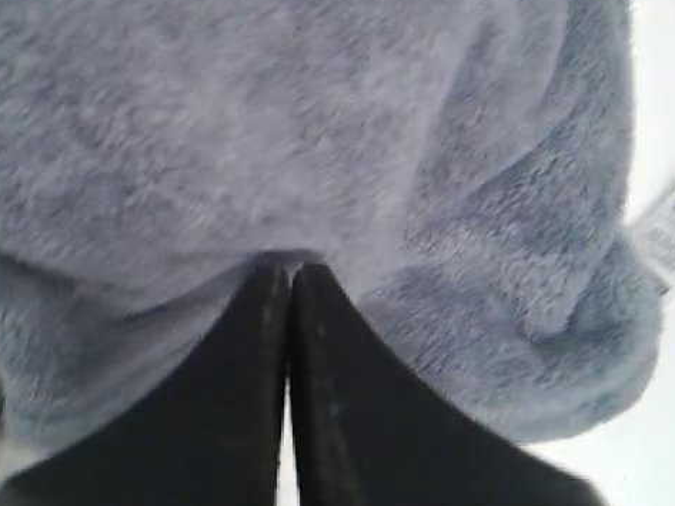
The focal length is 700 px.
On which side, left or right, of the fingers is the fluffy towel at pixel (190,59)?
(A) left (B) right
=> A
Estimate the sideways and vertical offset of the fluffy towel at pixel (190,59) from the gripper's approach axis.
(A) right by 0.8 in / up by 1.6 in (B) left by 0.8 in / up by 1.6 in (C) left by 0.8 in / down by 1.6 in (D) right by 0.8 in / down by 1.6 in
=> B
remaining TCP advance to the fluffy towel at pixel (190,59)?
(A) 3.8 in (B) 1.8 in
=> B
